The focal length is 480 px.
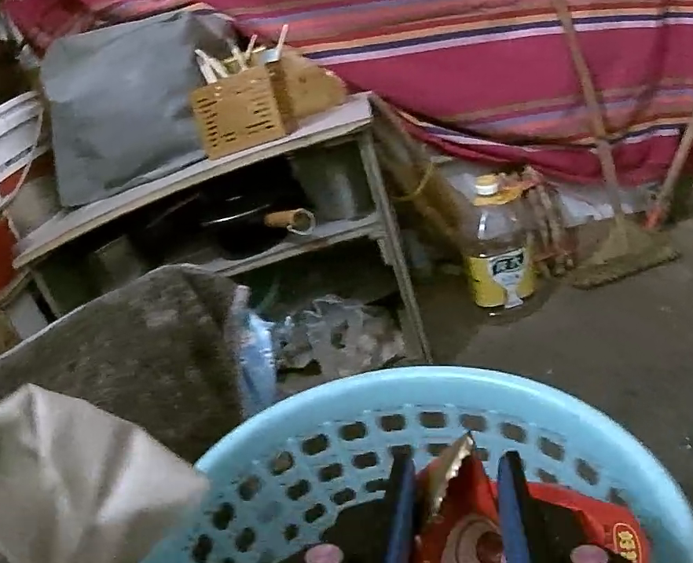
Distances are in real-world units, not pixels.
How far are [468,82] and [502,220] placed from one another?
36.5 cm

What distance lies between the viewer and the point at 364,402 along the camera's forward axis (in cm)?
26.3

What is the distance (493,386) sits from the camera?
0.231 metres

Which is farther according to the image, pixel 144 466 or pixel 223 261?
pixel 223 261

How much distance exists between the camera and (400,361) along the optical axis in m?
1.068

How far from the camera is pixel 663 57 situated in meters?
1.016

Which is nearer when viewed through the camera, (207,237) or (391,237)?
(391,237)

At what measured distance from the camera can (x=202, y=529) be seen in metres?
0.226

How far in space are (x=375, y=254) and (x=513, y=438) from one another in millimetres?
897

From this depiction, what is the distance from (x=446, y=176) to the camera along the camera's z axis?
118.9 cm

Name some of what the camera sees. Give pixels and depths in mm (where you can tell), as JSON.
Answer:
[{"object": "red packet", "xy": [610, 528]}, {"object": "basket", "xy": [295, 422], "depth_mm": 261}]

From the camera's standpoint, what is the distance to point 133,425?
174mm

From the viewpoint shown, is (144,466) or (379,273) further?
(379,273)

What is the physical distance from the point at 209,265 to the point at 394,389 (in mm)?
772

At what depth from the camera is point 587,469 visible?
0.198 metres

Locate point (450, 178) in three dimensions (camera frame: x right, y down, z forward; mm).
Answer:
(256, -265, 1196)

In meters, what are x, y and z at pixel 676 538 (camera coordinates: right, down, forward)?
(0.121, 0.096, 0.131)

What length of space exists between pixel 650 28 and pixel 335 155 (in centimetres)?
93.1
